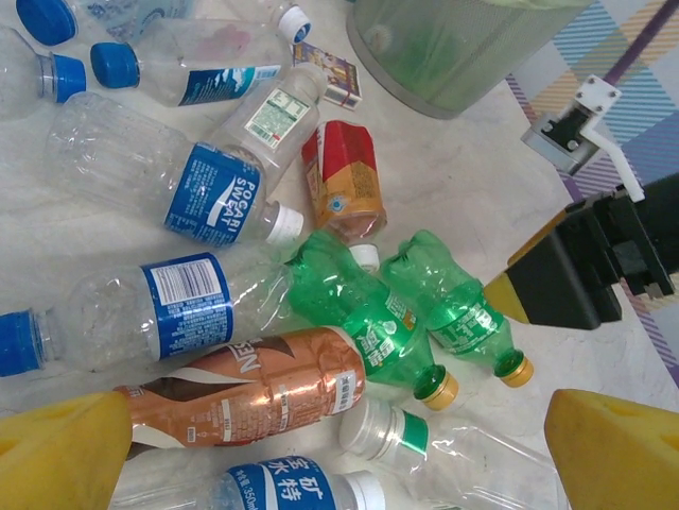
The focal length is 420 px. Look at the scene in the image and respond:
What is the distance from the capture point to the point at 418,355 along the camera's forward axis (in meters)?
0.296

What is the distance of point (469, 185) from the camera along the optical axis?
1.748ft

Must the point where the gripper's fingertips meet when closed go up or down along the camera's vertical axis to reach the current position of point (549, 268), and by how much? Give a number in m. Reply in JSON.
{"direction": "up", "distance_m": 0.028}

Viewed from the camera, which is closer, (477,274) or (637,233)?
(637,233)

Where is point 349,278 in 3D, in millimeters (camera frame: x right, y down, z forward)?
(11, 16, 291)

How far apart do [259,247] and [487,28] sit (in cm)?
36.2

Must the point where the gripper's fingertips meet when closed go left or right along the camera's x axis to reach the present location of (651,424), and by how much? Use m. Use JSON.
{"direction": "right", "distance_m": 0.054}

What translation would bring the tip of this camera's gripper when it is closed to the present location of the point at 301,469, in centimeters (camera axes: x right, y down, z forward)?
(-1.8, 7.7, 12.6)

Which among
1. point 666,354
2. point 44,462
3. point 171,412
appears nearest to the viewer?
point 44,462

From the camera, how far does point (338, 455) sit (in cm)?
28.8

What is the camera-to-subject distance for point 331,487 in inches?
8.63

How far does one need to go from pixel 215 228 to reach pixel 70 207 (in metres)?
0.097

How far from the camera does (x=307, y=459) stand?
0.757 ft

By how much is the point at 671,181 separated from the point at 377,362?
0.671 ft

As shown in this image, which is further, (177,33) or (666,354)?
(666,354)

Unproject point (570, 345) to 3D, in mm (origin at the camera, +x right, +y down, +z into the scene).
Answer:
(280, 106, 489)

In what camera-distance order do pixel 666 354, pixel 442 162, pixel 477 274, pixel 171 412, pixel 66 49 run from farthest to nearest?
pixel 666 354 > pixel 442 162 > pixel 477 274 > pixel 66 49 > pixel 171 412

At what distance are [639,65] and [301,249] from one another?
0.707 meters

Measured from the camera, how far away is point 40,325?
0.203 metres

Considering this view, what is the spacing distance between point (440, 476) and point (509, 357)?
0.410 feet

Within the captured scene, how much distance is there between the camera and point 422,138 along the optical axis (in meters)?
0.526

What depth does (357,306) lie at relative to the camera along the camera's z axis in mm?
285

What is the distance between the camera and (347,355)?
0.820 feet

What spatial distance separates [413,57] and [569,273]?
36.0 centimetres

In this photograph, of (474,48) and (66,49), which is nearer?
(66,49)

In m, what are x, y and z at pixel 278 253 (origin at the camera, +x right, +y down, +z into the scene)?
(-0.036, -0.002, 0.274)

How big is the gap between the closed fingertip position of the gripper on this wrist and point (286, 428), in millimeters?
158
